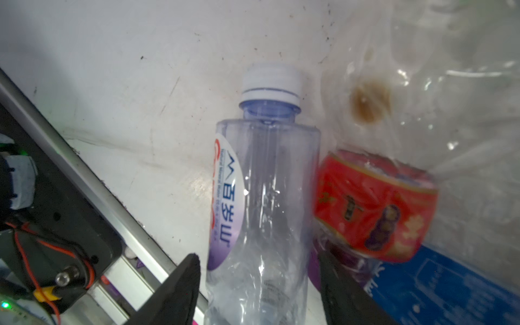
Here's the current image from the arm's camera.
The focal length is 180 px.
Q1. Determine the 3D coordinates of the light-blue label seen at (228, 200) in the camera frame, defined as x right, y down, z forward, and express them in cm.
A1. (-1.2, 1.7, 7.8)

